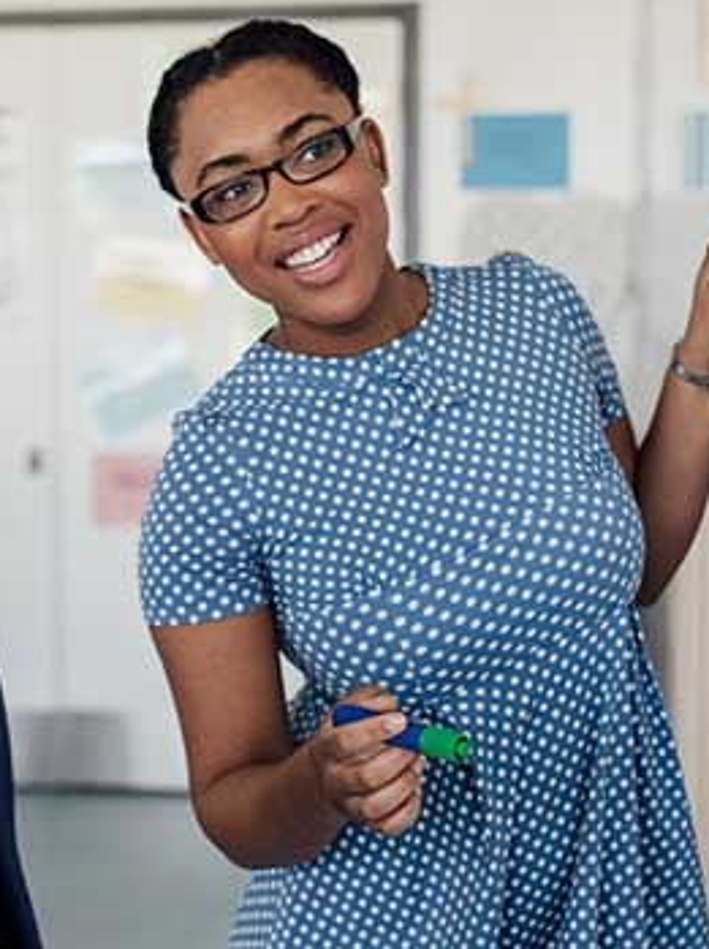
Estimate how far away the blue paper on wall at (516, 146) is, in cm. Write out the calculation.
Endpoints: (465, 151), (570, 151)
Real size ≈ 26.1 cm
Apparent size = 570 - 465 = 105 px
Focal length ≈ 1760 px
Depth = focal length · real size / apparent size = 1760 · 26.1 / 105 = 437.5 cm
